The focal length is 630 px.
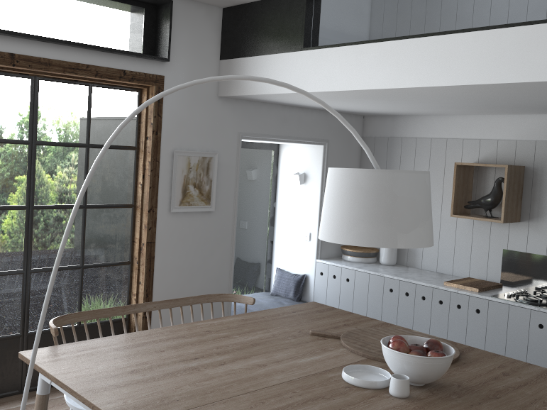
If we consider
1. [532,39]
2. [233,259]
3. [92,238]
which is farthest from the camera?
[233,259]

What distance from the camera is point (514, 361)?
3.28 m

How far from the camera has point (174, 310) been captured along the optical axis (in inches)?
191

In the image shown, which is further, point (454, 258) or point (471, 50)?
point (454, 258)

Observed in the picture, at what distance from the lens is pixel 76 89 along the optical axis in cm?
422

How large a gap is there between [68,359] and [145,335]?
52 centimetres

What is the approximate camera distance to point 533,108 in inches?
182

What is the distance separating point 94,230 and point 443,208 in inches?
121

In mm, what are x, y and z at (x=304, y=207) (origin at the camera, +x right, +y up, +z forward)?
(297, -23, 6102)

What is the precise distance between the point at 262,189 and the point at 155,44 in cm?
209

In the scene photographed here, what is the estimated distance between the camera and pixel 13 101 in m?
3.92

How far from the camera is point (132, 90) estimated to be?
454cm

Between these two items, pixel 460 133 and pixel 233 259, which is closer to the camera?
pixel 233 259

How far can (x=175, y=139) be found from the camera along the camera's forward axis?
4.69 m

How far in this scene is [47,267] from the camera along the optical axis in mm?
4211

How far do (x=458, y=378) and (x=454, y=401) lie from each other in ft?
0.99

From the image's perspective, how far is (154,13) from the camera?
4.58m

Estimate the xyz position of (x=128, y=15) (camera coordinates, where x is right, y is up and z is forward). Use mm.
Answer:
(-1050, 1369, 4430)

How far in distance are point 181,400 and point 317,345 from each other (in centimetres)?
102

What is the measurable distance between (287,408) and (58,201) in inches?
97.7

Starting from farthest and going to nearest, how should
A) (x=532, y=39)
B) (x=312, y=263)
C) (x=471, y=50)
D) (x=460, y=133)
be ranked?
(x=312, y=263) → (x=460, y=133) → (x=471, y=50) → (x=532, y=39)

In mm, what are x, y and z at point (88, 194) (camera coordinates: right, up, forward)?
(-1318, 77, 4375)

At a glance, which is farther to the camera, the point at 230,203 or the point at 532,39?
the point at 230,203
